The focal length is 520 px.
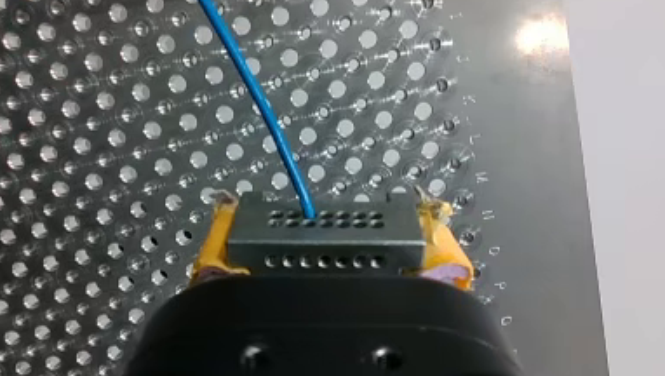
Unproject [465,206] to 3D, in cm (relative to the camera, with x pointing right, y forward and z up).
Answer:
(7.6, 30.0, -1.0)

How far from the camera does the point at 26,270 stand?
323 millimetres

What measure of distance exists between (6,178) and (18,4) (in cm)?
10.0

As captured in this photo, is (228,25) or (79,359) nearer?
(228,25)

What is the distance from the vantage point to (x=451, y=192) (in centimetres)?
29.9

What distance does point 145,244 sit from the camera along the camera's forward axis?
1.050ft

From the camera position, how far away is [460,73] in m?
0.286

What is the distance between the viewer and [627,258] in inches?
12.32

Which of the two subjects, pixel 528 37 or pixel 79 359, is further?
pixel 79 359

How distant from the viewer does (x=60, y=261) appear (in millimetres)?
323

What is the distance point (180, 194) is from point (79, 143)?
0.214 feet

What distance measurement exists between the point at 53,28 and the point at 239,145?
0.396 feet

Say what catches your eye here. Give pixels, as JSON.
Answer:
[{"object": "blue cable", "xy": [253, 82]}, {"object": "grey connector", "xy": [326, 244]}]

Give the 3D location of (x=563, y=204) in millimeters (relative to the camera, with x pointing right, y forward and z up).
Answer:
(129, 295, -9)

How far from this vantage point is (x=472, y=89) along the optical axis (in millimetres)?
287

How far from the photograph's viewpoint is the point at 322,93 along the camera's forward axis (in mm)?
294

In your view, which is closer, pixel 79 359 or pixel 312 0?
pixel 312 0

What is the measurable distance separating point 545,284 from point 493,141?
90 mm
